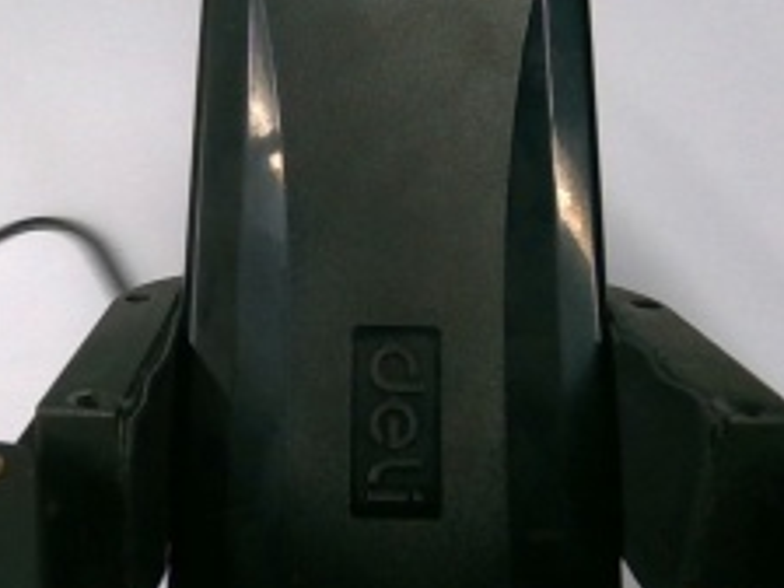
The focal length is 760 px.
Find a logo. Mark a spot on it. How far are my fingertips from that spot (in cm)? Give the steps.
Where the fingertips would meet: pixel (363, 320), depth: about 11.2 cm
Logo: pixel (393, 351), depth: about 7.7 cm
Ahead = object depth - fingertip depth = 7.7 - 11.2 = -3.5 cm
Right of the fingertips: about 0.0 cm
Down from the fingertips: about 0.1 cm
Total distance = sqrt(ahead^2 + right^2 + down^2) = sqrt((-3.5)^2 + 0.0^2 + 0.1^2) = 3.5 cm
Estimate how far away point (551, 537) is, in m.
0.07
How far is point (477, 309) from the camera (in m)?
0.08
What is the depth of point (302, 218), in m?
0.08
